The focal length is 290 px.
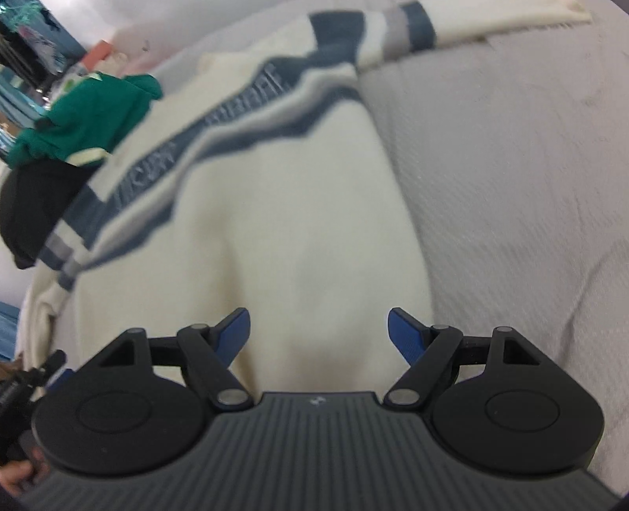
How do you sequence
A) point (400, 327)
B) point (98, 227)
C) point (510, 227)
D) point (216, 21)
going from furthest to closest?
point (216, 21) > point (98, 227) > point (510, 227) > point (400, 327)

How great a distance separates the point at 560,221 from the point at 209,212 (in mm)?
298

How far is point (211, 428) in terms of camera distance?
45 millimetres

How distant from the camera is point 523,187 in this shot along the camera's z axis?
17.9cm

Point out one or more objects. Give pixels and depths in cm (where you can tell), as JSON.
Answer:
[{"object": "green garment", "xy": [90, 114], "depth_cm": 41.0}, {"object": "sweater", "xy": [275, 216]}]

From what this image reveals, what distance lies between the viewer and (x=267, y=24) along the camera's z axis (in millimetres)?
482

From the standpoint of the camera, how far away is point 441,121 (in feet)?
0.75

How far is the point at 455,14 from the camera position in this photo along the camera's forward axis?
0.865ft

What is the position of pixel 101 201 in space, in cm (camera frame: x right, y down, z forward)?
(-37.1, -7.6, 38.3)

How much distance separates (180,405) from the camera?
5.0 cm

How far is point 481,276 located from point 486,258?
1.4 centimetres

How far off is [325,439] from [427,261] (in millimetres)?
158

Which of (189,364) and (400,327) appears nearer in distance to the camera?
(189,364)

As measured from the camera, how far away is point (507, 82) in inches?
8.64

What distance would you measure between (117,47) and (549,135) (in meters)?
2.39

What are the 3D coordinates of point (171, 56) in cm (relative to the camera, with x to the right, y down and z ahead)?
(-99.1, -125.9, 142.5)

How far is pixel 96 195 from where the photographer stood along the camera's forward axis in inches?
16.01

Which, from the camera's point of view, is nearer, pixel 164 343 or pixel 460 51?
pixel 164 343
